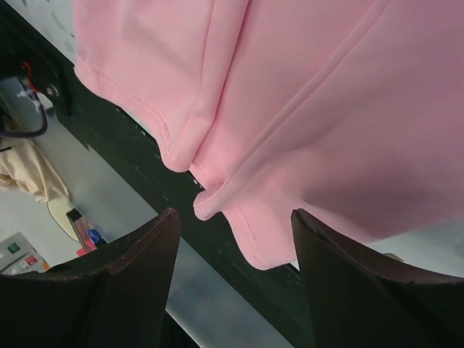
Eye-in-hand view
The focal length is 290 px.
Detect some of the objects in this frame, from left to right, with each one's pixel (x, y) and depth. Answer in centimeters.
beige cloth: [24, 167]; 54.5 cm
pink cloth: [349, 114]; 12.2 cm

